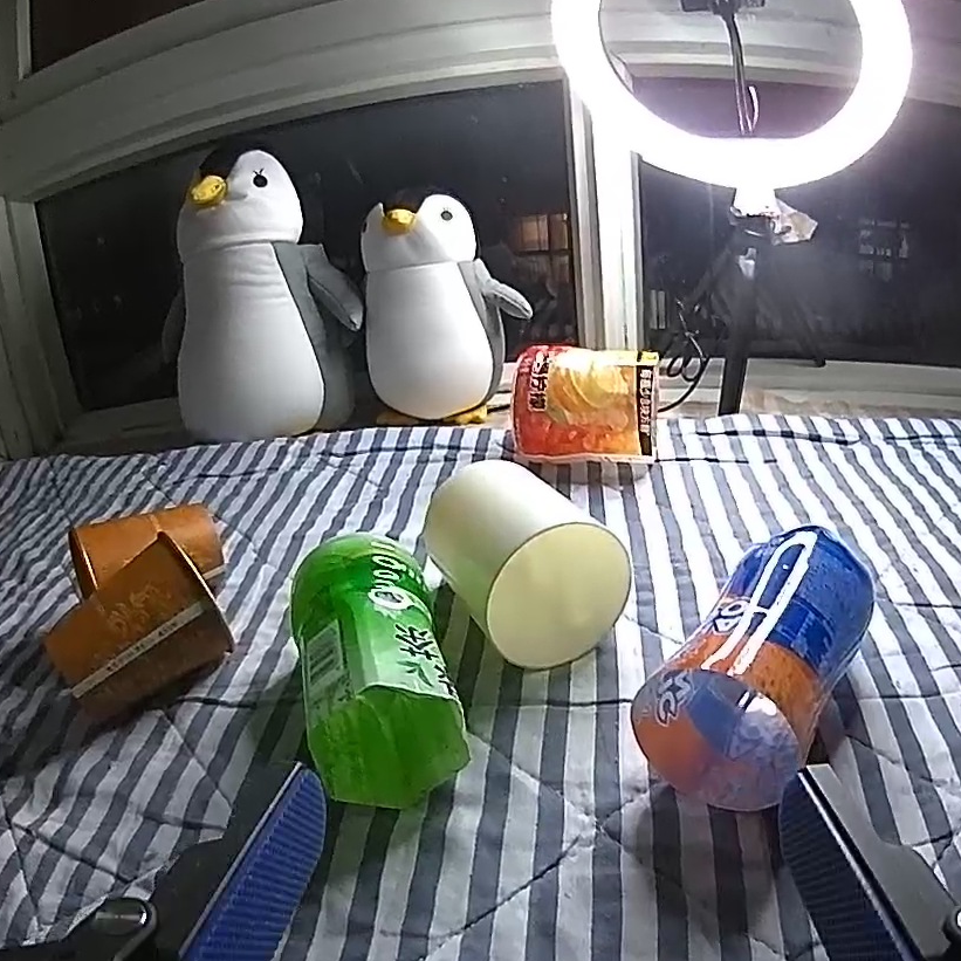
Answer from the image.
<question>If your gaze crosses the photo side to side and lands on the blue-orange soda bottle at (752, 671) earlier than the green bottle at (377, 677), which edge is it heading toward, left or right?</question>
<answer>left</answer>
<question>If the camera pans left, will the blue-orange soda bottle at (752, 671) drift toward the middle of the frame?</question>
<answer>no</answer>
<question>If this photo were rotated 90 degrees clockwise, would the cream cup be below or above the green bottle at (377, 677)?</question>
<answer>below</answer>
